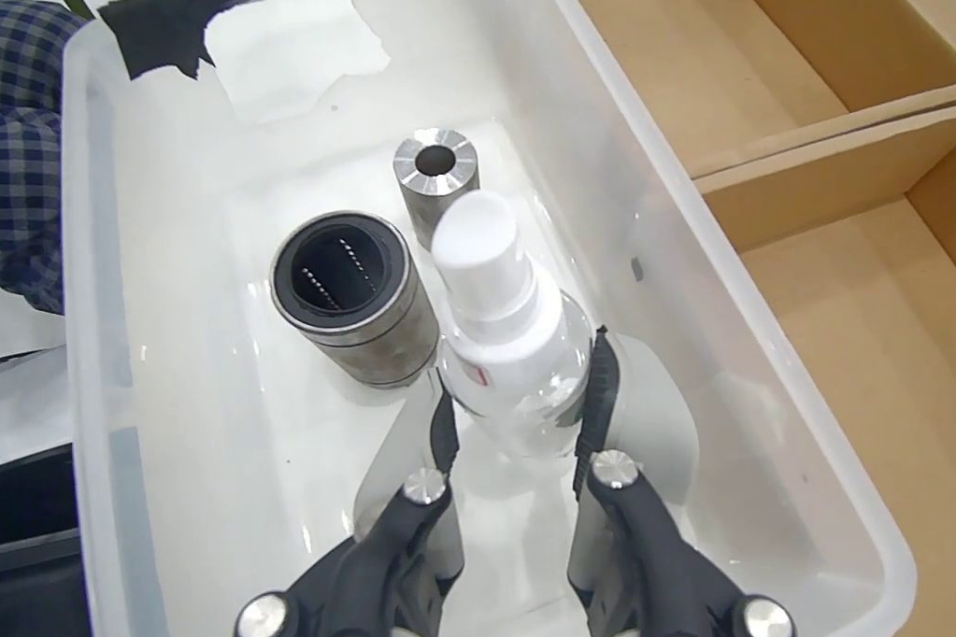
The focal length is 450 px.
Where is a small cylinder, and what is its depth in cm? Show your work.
Pixel: (435, 163)
Edges: (403, 197), (477, 170)
Span in the image = √((477 − 403)² + (197 − 170)²) = 79 px
True span ≈ 3.5 cm
Depth = focal length × true span ÷ span in the image = 450 × 3.5 ÷ 79 = 19.9 cm
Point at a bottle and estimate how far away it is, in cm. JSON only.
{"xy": [481, 260], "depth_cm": 7.7}
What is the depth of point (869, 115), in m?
0.20
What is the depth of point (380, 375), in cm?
19.1
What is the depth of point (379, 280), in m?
0.18
